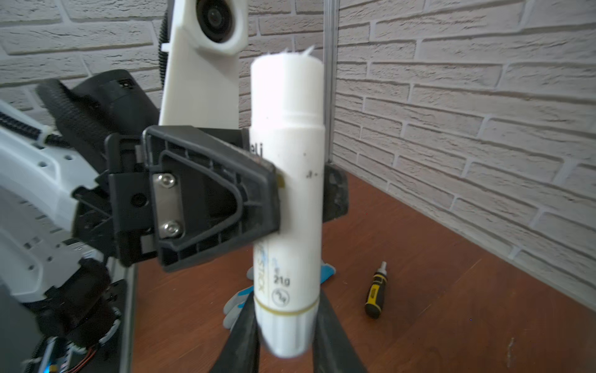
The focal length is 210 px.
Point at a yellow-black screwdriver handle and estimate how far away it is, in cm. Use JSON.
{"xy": [373, 307], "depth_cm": 35.9}
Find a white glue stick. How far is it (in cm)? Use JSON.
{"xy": [286, 75], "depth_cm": 5.8}
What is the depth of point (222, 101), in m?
0.14
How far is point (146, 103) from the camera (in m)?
0.17
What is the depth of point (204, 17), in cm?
11.0
